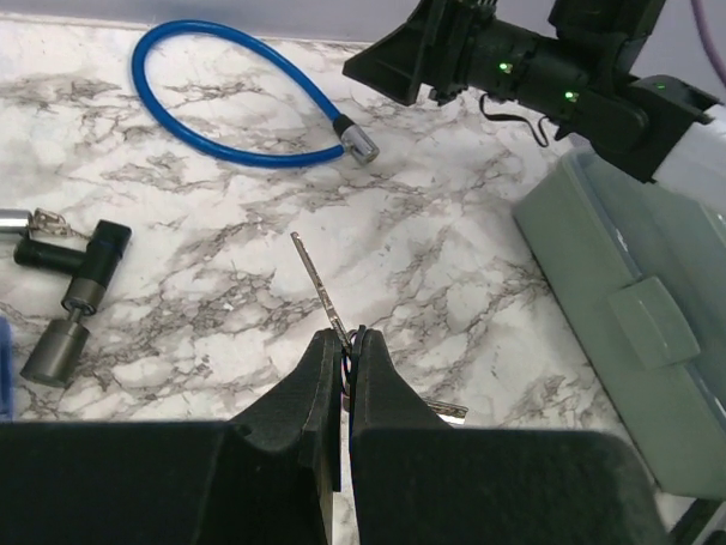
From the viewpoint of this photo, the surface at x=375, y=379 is 3.9 inches away.
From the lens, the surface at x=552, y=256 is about 22.9 inches away.
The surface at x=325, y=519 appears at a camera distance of 3.2 inches.
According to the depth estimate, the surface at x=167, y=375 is 14.1 inches from the camera.
